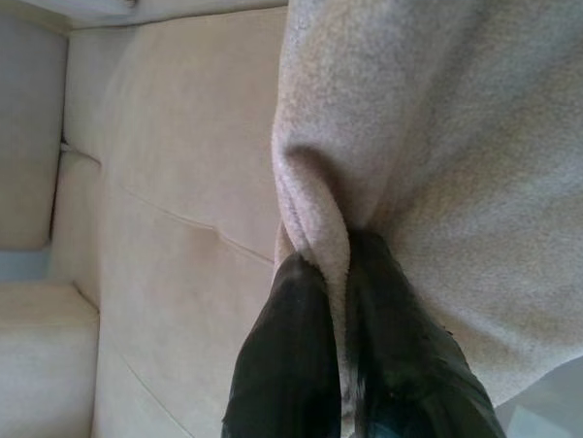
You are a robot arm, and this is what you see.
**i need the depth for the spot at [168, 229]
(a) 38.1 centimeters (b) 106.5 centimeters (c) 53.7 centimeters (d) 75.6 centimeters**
c

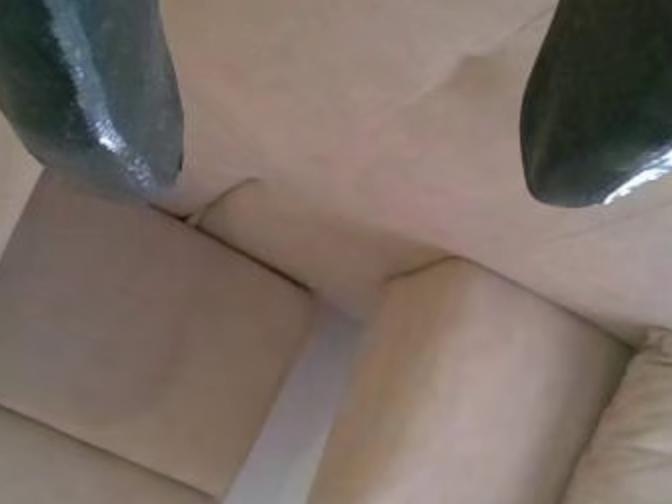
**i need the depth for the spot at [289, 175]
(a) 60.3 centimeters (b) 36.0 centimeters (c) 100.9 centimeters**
c

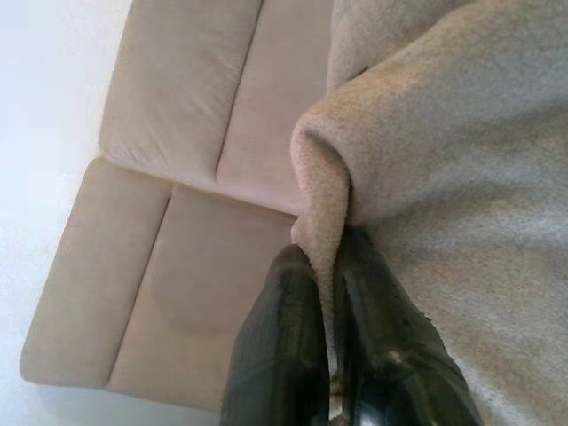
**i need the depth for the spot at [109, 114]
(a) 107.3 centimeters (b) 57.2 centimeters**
b

